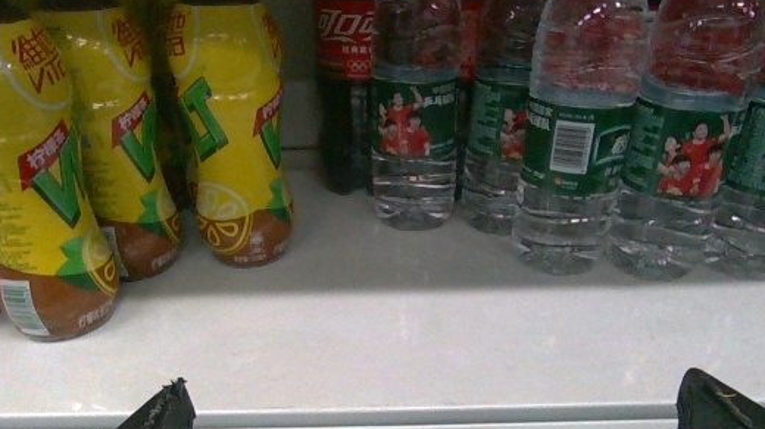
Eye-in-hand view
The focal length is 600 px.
**Question:** How far from the tips of my gripper is the yellow bottles at (6, 143)?
**Answer:** 0.266 m

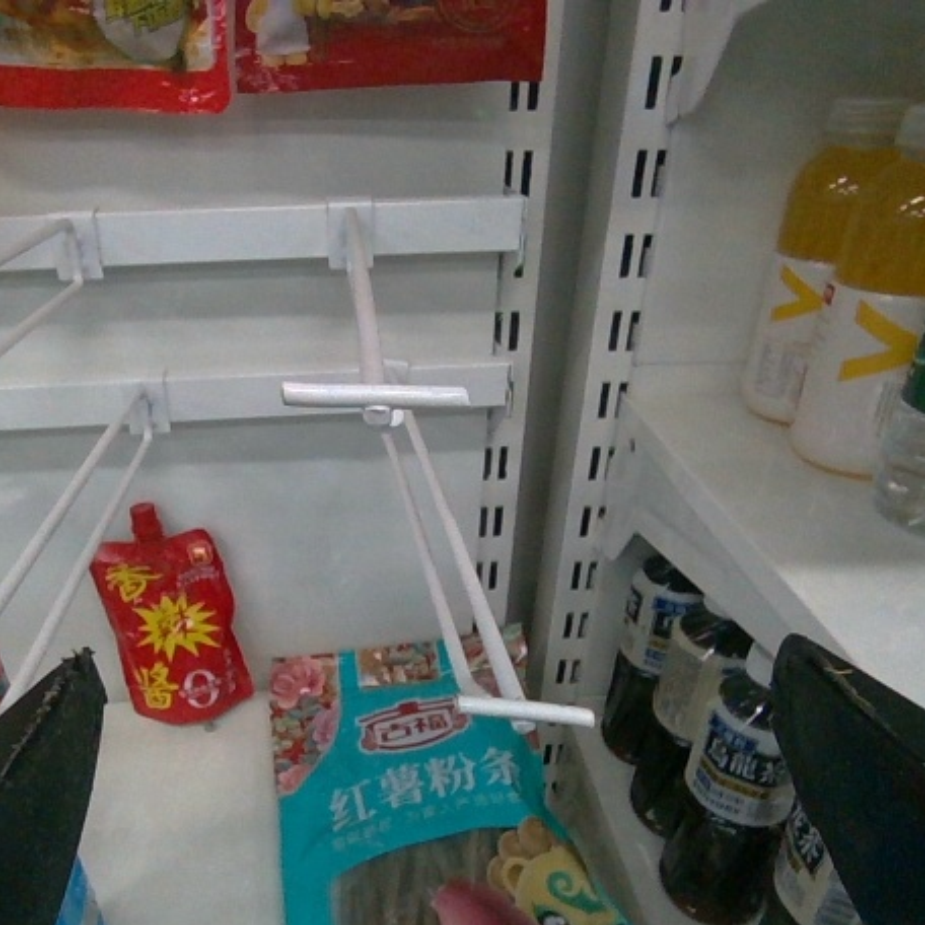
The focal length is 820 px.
**Question:** How far from the tips of my gripper is the teal packet at (422, 812)?
**Answer:** 0.421 m

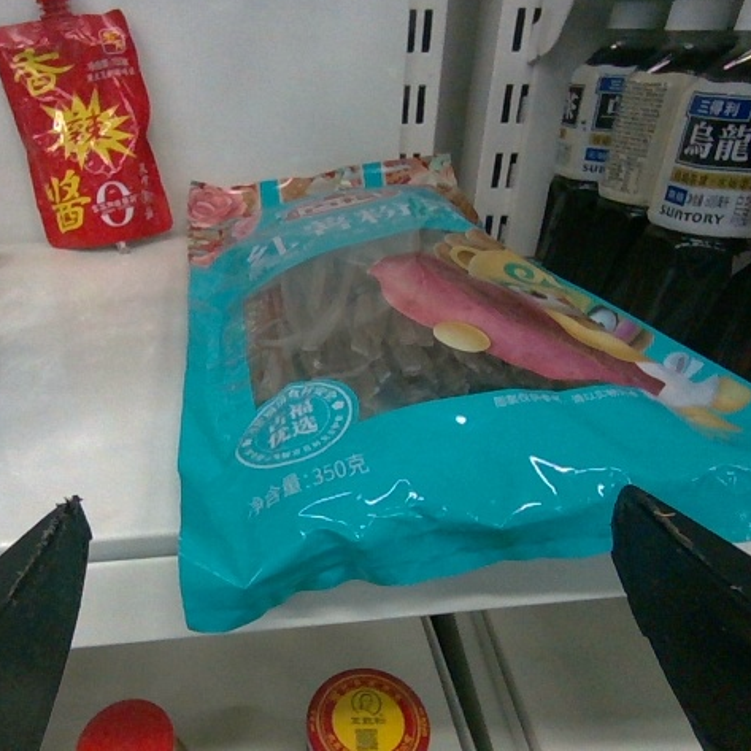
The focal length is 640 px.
**Question:** How far from the tips of my gripper is the red spouted sauce pouch at (81, 132)?
**Answer:** 0.417 m

